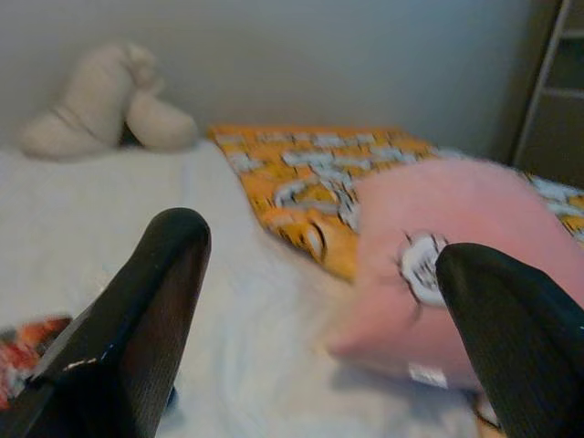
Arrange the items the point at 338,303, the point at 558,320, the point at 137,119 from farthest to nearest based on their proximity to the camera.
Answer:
1. the point at 137,119
2. the point at 338,303
3. the point at 558,320

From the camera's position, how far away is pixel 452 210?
0.39m

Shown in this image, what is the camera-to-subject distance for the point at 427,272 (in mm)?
340

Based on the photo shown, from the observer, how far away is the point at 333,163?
1.02 m

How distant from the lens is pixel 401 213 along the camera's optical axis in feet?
1.35

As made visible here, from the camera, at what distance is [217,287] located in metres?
0.49

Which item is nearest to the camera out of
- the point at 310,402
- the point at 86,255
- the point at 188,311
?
the point at 188,311

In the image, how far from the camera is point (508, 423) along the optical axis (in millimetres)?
76

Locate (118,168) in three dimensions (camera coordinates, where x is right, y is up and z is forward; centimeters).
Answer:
(-44.3, 12.4, 92.2)

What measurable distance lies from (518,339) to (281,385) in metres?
0.32

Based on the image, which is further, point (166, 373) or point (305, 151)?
point (305, 151)

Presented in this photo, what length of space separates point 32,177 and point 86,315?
96.4 centimetres

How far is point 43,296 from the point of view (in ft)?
1.49

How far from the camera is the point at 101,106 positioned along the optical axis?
1018 mm

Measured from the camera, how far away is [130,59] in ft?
3.37

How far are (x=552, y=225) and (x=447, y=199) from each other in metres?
0.10

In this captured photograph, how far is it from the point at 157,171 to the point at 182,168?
61 millimetres

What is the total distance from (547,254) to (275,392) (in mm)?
280

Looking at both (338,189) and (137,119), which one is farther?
(137,119)

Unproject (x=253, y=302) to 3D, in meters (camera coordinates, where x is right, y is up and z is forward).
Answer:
(-0.053, -0.104, 0.462)

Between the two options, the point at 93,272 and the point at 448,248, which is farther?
the point at 93,272

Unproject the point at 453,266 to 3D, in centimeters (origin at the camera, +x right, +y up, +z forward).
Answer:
(4.2, -1.3, 9.9)

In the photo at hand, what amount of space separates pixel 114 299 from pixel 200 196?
2.431 feet
